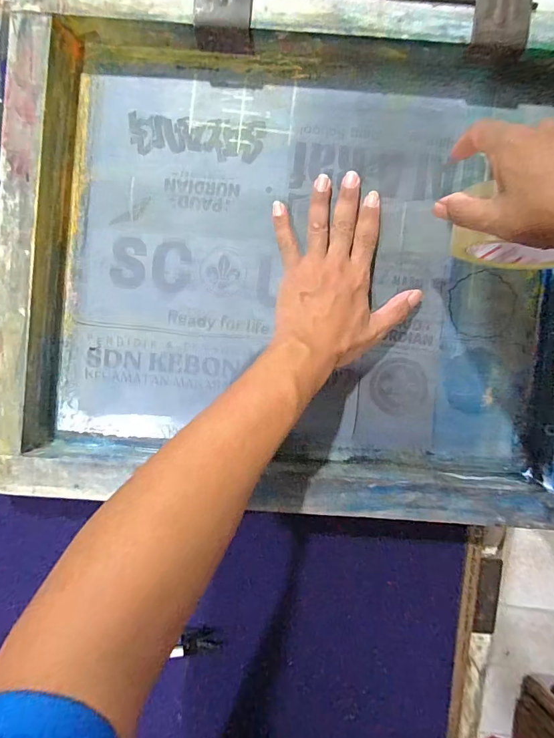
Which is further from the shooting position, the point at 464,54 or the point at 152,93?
the point at 152,93

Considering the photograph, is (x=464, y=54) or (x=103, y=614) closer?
(x=103, y=614)

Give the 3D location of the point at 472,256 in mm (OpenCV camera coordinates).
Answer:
(184, -110, 362)

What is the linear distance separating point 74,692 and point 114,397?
259 mm

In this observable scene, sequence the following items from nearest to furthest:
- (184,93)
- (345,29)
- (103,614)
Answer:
(103,614) → (345,29) → (184,93)

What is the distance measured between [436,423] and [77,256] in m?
0.404

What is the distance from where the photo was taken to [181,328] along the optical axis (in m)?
0.399

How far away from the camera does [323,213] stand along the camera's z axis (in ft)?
1.212

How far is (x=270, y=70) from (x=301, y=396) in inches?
12.61

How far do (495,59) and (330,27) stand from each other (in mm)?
157

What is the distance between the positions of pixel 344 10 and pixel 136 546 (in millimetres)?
445

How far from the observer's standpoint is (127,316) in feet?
1.303

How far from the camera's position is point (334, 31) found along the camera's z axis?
31.9 centimetres

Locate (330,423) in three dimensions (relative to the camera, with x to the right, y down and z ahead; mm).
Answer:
(55, 51, 417)

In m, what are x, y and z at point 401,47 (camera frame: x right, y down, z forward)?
(0.117, -0.303, 0.333)

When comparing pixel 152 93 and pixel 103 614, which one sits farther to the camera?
pixel 152 93

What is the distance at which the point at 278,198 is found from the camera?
37.9 centimetres

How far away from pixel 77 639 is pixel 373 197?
1.272 feet

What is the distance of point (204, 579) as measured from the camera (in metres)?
0.255

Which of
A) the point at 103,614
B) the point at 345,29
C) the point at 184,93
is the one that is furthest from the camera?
the point at 184,93

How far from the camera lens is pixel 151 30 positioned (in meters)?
0.330

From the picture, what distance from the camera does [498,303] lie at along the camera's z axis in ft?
1.308

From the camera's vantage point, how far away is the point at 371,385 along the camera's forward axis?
413mm
